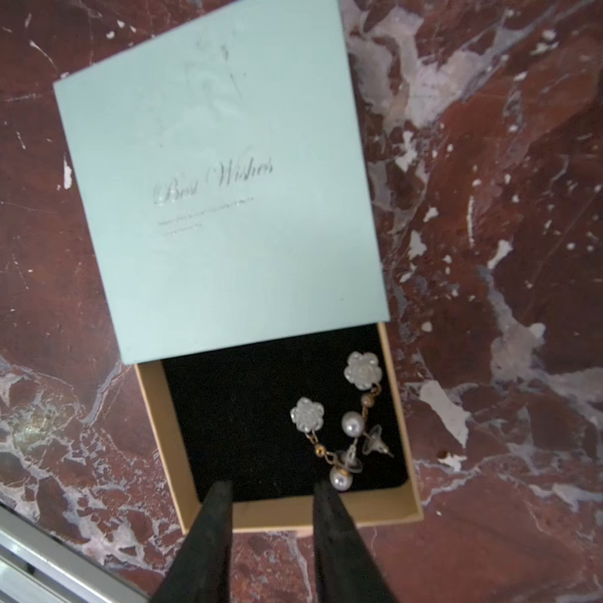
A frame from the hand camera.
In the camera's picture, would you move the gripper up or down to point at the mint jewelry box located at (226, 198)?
up
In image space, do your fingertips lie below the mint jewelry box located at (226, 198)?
yes
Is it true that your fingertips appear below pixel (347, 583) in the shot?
no
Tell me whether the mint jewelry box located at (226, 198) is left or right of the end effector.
left
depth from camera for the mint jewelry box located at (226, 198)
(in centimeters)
10.5
